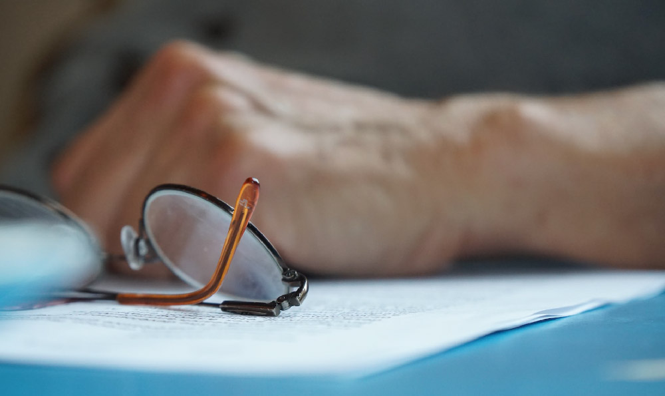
Length of the straight line joining the eyeglass lens located at 203,242 and the spot at 535,147? Approximately 11.8 centimetres
Is the spot at 354,182 farther from the camera than the eyeglass lens located at 203,242? Write 1 for yes and 0 for no. 1
Please tell me the depth of the spot at 191,273 as seen from the camera. Approximately 26.8 centimetres
Would you say the spot at 535,147 sits under 20 centimetres away from the camera? Write 1 for yes and 0 for no. 0
What's the z-distance of the spot at 46,224 from the camera? Approximately 27.5 centimetres
